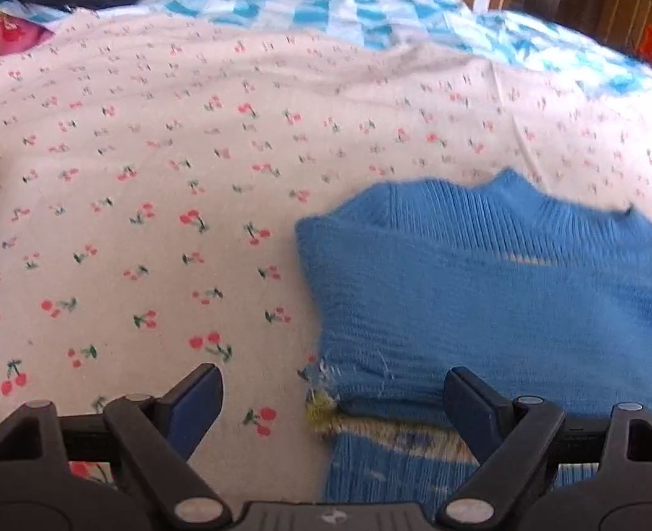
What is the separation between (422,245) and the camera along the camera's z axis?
8.98 inches

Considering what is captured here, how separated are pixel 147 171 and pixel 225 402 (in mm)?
170

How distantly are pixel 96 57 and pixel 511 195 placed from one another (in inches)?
17.34

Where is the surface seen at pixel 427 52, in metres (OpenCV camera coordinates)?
(0.129, -0.272, 0.537)

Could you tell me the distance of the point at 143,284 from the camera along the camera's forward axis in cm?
20.9

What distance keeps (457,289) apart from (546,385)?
62 millimetres

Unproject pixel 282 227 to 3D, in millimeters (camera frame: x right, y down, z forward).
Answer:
(-24, -21, 258)

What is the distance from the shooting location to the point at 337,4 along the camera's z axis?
75.1cm

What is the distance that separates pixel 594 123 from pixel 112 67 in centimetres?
51.7

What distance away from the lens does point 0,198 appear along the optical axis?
0.824ft

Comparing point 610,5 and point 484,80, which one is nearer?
point 484,80

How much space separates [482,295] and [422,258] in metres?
0.035

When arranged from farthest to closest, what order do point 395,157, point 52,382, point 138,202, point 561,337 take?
point 395,157 > point 138,202 > point 561,337 > point 52,382

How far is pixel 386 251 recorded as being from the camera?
223mm

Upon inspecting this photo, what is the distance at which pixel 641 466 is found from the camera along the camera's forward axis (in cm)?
6.1

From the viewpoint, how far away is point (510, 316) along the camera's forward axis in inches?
7.83

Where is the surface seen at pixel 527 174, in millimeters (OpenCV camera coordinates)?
(162, -73, 342)

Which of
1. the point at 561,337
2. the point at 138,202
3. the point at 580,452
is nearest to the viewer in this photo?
the point at 580,452

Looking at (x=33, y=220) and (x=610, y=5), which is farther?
(x=610, y=5)

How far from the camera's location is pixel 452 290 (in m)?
0.208

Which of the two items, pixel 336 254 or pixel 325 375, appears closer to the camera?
pixel 325 375

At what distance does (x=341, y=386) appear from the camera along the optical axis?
0.530 feet

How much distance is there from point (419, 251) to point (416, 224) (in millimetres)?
36
